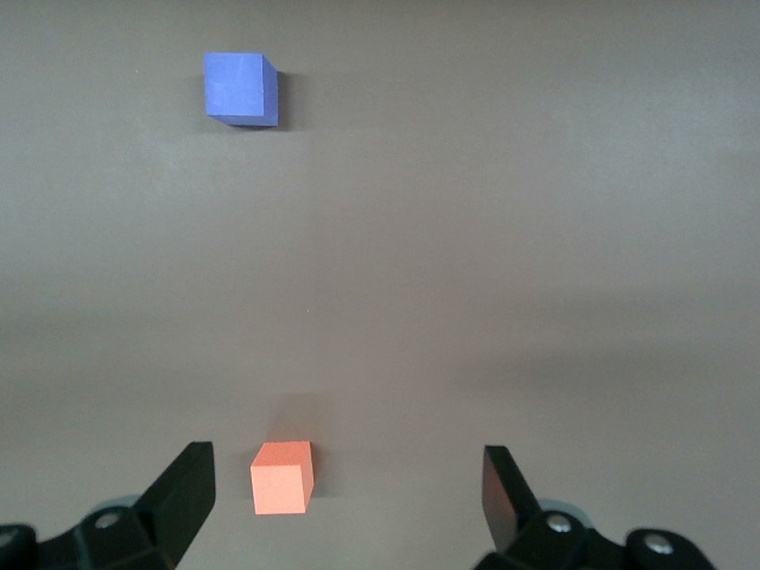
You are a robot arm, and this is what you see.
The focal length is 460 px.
find the forward offset of the orange block @ (282, 477) from the fingertips along the gripper's axis
Roughly 35.6 centimetres ahead of the tips.
How far ahead, along the approach direction, is the purple block @ (240, 88) from the gripper fingers?
Roughly 32.2 centimetres ahead of the tips.
To point the jaws dead-on at the purple block @ (240, 88), how much should they move horizontally and vertically in the end effector's frame?
It needs 12.9 centimetres to the left and 22.3 centimetres up.
In the picture from the camera on the wrist, what's the up/down difference between the orange block @ (282, 477) and the gripper's direction line?
About 20.8 centimetres down.
How far do the fingertips need to slide left or right to match up with the orange block @ (282, 477)?
About 10.5 centimetres to the left, I think.
